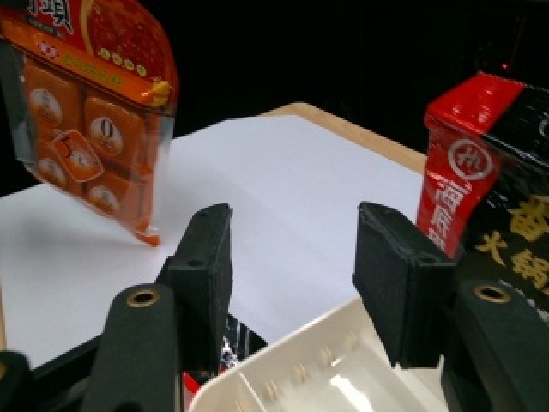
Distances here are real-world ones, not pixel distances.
Euclidean pixel (136, 316)–pixel (381, 167): 51.2 cm
farthest of pixel (486, 213) and pixel (283, 352): pixel (283, 352)
distance pixel (78, 90) to pixel (165, 67): 9.7 cm
which nearer pixel (381, 167) vs pixel (136, 316): pixel (136, 316)
pixel (165, 67) depth (from camera): 29.1 cm
pixel (78, 90) camera depth: 32.7 cm
pixel (342, 340) depth value: 29.8 cm
